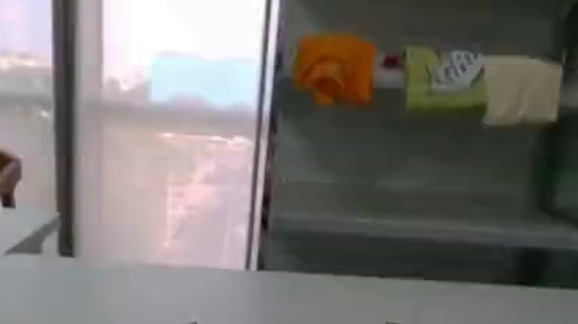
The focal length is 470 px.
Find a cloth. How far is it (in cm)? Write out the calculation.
Position in the image: (336, 57)
Opposite edges: (295, 70), (371, 70)
Size in pixels = 371 − 295 = 76 px
Actual size ≈ 17.3 cm
Depth = focal length × actual size ÷ size in pixels = 470 × 17.3 ÷ 76 = 107.0 cm
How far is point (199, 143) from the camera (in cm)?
167.8
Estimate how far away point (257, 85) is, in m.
1.609
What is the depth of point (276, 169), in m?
1.481
